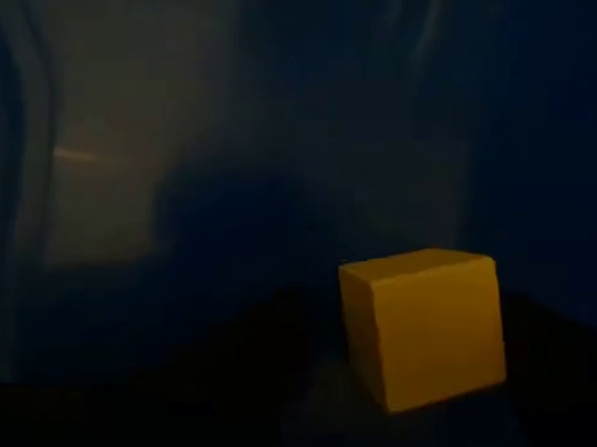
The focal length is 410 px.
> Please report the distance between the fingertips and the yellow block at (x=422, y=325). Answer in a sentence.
Distance is 2.5 centimetres.
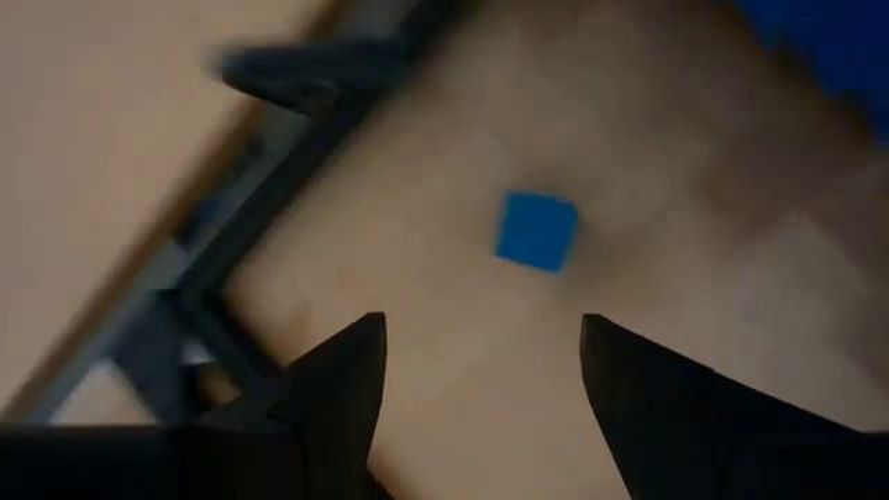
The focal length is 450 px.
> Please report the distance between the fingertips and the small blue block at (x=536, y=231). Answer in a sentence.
Distance is 10.0 centimetres.
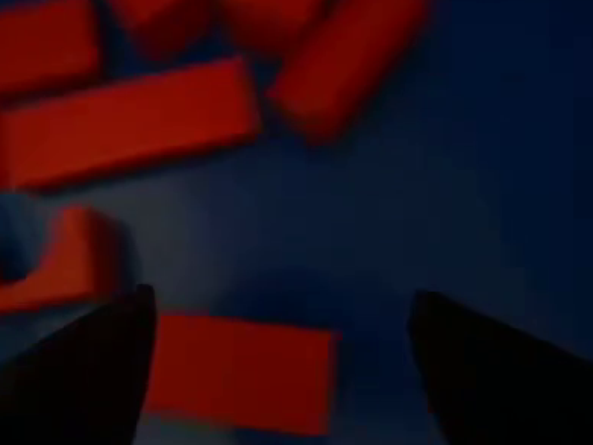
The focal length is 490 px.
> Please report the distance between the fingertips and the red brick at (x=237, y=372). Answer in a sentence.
Distance is 4.6 centimetres.
